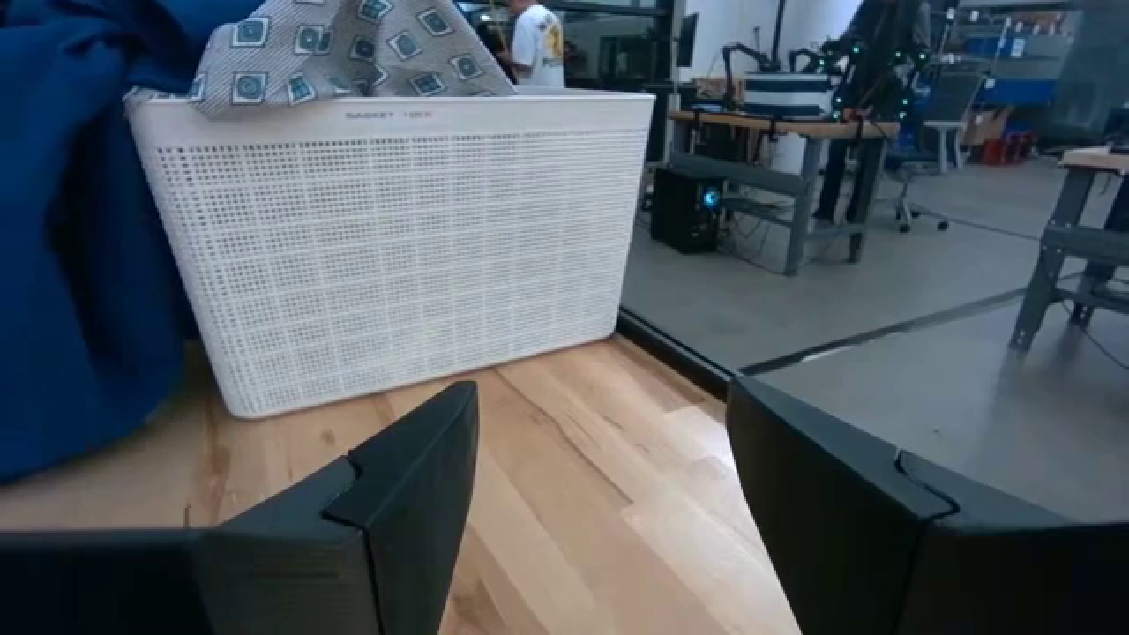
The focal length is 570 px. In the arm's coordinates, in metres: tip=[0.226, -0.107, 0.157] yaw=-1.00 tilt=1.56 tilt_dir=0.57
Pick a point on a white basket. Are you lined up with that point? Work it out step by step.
White basket: at (388, 239)
Going straight down, the gripper lands: below the picture
Offset right in the picture ≈ -0.130 m
Offset up in the picture ≈ 0.289 m
Picture right, in the arm's axes = (cos(yaw), sin(yaw)) = (cos(-1.00), sin(-1.00)) = (0.540, -0.841)
Picture up, in the arm's axes = (-sin(yaw), cos(yaw)) = (0.841, 0.540)
Move = offset right * picture right + offset up * picture up = -0.130 * (0.540, -0.841) + 0.289 * (0.841, 0.540) = (0.173, 0.265) m
Goal = tip + move = (0.226, -0.107) + (0.173, 0.265) = (0.399, 0.158) m
Distance to move = sqrt(0.173^2 + 0.265^2) = 0.316 m
Lined up (within 0.02 m)? 0.316 >= 0.02, so no
